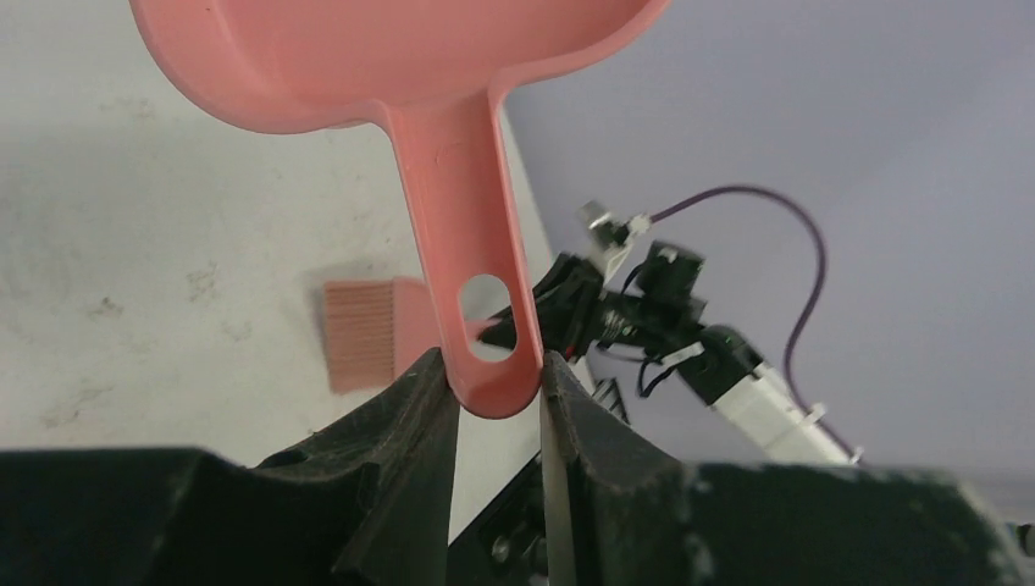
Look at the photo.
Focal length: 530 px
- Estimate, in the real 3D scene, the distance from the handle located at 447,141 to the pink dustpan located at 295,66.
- 0.058 metres.
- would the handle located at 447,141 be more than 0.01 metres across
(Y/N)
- Y.
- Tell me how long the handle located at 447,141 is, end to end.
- 0.078 metres.
